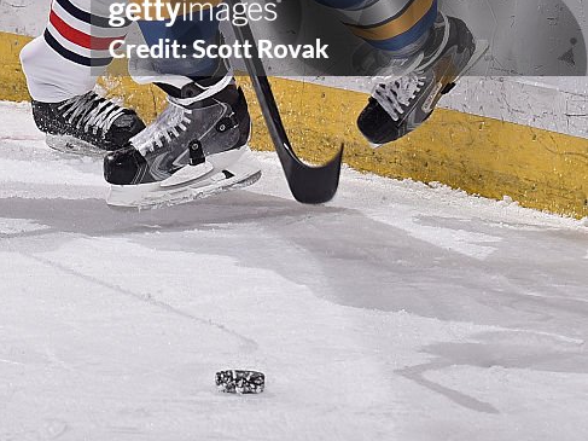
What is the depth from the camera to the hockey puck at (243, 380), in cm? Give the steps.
Opposite edges: (214, 380), (265, 383)
Physical size parallel to the image plane ≈ 6.5 cm
Size in the image = √((265 - 214)² + (383 - 380)²) = 51 px
Focal length ≈ 3650 px
Depth = focal length × physical size / size in the image = 3650 × 6.5 / 51 = 465.2 cm
